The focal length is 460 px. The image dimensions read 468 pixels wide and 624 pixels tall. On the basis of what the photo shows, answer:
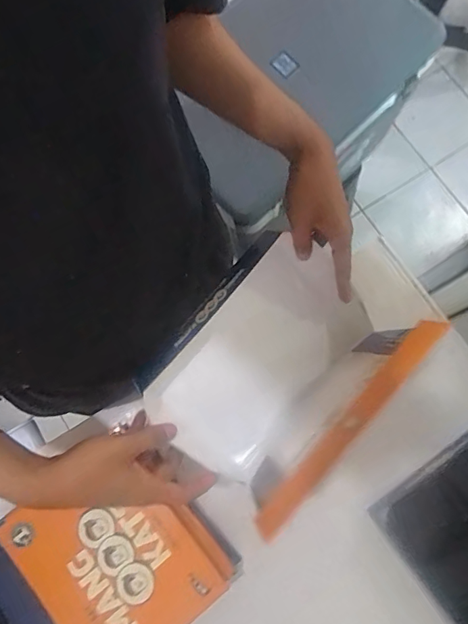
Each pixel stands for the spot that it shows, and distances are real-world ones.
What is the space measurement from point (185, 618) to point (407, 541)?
29.8cm

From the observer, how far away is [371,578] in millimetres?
600

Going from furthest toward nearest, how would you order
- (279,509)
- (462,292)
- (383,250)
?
(462,292) > (383,250) > (279,509)

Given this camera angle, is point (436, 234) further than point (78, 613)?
Yes

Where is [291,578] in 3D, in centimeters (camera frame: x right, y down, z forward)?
(7.6, 35.5, 61.8)

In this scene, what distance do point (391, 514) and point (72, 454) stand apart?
0.429 metres

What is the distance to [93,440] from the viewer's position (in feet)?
1.429

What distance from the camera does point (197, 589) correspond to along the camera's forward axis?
521mm

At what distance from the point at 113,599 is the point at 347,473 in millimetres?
326

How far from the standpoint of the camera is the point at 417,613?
576 millimetres

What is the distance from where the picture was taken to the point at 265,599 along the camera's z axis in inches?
24.17

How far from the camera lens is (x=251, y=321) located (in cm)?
52.9

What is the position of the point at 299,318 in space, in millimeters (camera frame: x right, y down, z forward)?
(75, 7, 537)

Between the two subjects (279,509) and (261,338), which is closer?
(279,509)

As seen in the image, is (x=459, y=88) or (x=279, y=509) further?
(x=459, y=88)

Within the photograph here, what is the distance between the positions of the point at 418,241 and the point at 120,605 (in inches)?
58.48

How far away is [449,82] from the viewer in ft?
5.785

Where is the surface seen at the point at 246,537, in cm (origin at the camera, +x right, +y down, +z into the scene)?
(1.7, 31.2, 64.4)

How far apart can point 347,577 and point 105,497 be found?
372mm

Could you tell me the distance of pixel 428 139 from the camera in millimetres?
1690

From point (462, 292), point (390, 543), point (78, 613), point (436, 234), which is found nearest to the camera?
point (78, 613)

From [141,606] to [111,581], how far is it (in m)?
0.043

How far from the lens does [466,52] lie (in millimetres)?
1729
